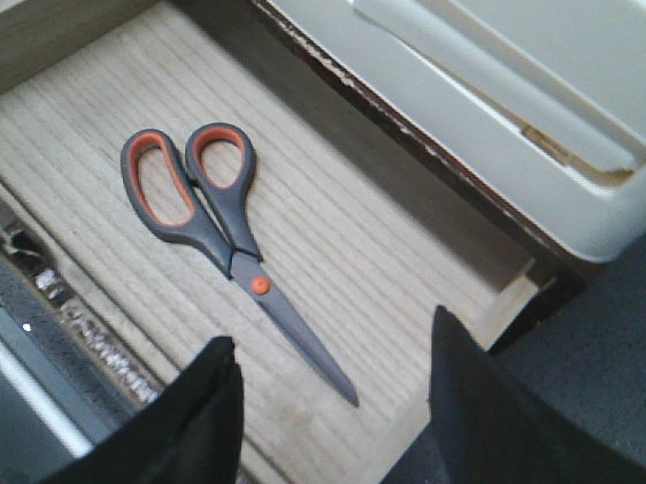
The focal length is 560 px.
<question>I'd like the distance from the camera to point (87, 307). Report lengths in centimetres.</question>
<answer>24.5</answer>
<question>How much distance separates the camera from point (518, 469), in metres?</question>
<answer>0.070</answer>
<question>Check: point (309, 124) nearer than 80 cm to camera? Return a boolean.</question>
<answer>true</answer>
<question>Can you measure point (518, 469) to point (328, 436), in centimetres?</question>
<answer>22.0</answer>
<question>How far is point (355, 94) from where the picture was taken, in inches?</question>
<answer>10.9</answer>
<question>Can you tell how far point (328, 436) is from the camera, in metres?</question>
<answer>0.279</answer>
